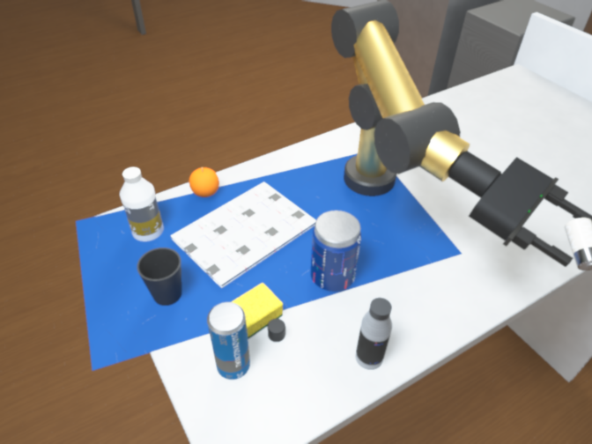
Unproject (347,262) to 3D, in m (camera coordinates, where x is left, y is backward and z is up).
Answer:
(-0.084, -0.813, -0.066)

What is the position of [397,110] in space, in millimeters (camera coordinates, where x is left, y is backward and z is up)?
(-152, -744, 167)

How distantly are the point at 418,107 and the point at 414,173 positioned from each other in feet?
1.25

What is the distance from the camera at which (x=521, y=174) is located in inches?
27.11

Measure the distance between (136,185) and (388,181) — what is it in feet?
1.66

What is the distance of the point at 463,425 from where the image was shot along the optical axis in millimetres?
1649

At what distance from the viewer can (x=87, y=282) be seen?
0.88 meters

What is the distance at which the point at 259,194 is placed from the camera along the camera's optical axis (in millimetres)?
1034

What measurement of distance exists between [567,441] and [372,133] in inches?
51.96

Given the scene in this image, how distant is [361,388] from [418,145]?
367 mm

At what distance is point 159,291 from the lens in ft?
2.63

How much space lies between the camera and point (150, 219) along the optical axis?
916 millimetres

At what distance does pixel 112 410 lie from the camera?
1.66 metres

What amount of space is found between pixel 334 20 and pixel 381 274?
1.553ft

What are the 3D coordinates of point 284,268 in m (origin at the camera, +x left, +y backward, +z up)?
(0.021, -0.906, -0.085)

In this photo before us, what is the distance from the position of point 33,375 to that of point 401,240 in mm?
1479

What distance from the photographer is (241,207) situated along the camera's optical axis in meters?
1.00

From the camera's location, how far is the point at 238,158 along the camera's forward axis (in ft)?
8.69
